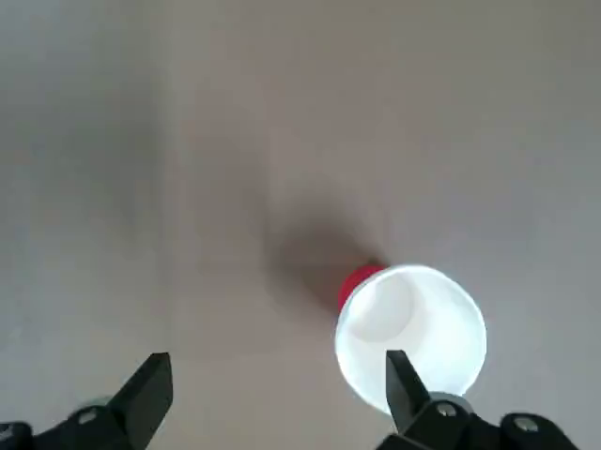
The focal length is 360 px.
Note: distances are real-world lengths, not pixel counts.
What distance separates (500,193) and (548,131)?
57mm

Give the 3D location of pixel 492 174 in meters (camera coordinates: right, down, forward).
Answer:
(0.137, -0.037, 0.259)

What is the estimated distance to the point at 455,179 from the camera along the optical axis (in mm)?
259

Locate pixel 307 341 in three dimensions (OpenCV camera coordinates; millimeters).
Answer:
(4, 82, 260)

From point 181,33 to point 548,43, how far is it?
261mm

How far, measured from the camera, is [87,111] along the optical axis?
0.25 meters

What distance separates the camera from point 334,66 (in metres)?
0.26

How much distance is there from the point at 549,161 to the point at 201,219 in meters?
0.25

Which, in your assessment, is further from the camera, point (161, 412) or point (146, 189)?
point (146, 189)

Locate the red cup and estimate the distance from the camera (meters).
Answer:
[410, 335], 0.245 meters

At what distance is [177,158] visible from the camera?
0.26 metres

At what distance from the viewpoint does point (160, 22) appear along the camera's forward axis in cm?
25.3

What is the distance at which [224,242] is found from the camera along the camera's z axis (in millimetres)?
257

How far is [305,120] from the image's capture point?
0.26 meters

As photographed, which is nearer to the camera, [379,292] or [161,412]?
[161,412]

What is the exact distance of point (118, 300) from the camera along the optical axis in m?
0.26

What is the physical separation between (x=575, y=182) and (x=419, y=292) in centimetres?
14.3
